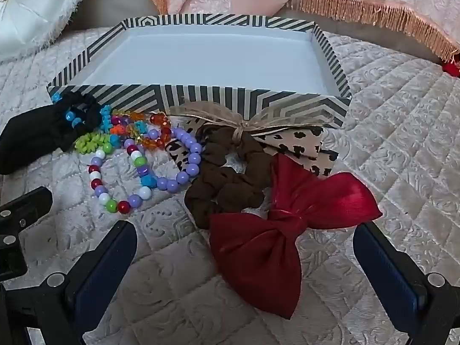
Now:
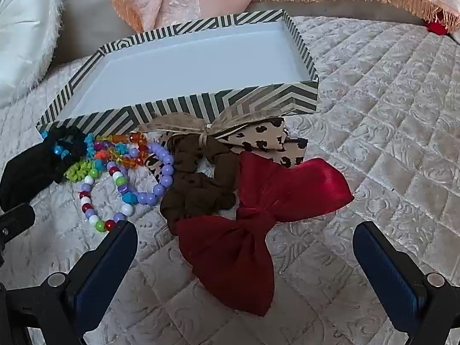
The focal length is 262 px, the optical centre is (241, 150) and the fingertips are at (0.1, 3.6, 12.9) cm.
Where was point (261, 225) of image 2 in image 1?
[293, 229]
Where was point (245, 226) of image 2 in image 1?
[278, 228]
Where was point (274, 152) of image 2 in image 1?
[306, 159]
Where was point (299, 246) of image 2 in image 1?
[322, 254]
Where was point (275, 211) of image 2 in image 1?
[308, 218]
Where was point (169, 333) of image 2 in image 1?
[184, 330]
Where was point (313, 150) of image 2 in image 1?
[338, 164]
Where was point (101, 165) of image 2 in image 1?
[117, 141]
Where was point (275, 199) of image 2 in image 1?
[308, 205]
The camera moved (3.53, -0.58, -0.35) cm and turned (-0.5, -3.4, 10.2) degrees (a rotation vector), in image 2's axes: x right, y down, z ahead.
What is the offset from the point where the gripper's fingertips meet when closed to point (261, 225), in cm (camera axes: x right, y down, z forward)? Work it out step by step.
Match in image 1: (293, 229)
Lens distortion: small
Without the rotation = (293, 229) rotated by (0.5, 3.4, -10.2) degrees = (322, 216)
Shift in x = 322 − 261 = 61 px
Pixels from centre = 322 − 241 = 81 px
Depth = (focal length × move right − pixels from centre × move ahead) ÷ shift = (262 × 3.53 − 81 × (-0.35)) ÷ 61 = (924.86 − (-28.35)) ÷ 61 = 953.21 ÷ 61 = 15.6 cm
Right of the camera = (x − centre x) × depth ÷ focal length = (261 − 241) × 15.6 ÷ 262 = 1.2 cm
Down from the camera = (y − centre y) × depth ÷ focal length = (225 − 150) × 15.6 ÷ 262 = 4.5 cm
Offset = (right, down, depth) − fingertips = (1.2, 4.5, 15.6) − (0.1, 3.6, 12.9) = (1.1, 0.9, 2.7) cm
Would closing now pinch that exact spot? no
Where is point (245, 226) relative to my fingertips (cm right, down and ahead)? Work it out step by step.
Match in image 1: (278, 228)
Lens distortion: small
Without the rotation = (278, 228) rotated by (0.5, 3.4, -10.2) degrees = (307, 217)
Shift in x = 307 − 245 = 62 px
Pixels from centre = 307 − 241 = 66 px
Depth = (focal length × move right − pixels from centre × move ahead) ÷ shift = (262 × 3.53 − 66 × (-0.35)) ÷ 62 = (924.86 − (-23.1)) ÷ 62 = 947.96 ÷ 62 = 15.3 cm
Right of the camera ≈ 0.3 cm
Down from the camera ≈ 4.6 cm
Offset = (right, down, depth) − fingertips = (0.3, 4.6, 15.3) − (0.1, 3.6, 12.9) = (0.2, 1.0, 2.4) cm
Would closing now pinch that exact spot? no
